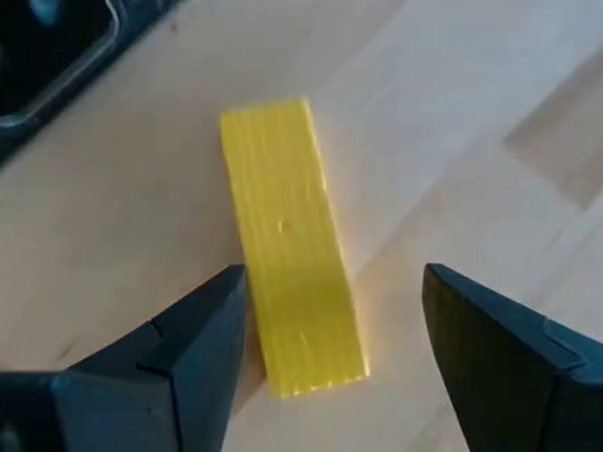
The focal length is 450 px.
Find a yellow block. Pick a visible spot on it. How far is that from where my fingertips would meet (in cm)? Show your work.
Where the fingertips would meet: pixel (341, 284), depth ≈ 10.9 cm
Yellow block: pixel (306, 315), depth ≈ 10.5 cm
Forward = object depth − fingertip depth = 10.5 − 10.9 = -0.4 cm
Right of the fingertips ≈ -0.9 cm
Down from the fingertips ≈ 0.7 cm
Distance = √(forward² + right² + down²) = √((-0.4)² + (-0.9)² + 0.7²) = 1.2 cm
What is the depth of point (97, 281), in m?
0.12
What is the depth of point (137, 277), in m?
0.12
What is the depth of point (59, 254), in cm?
11.7
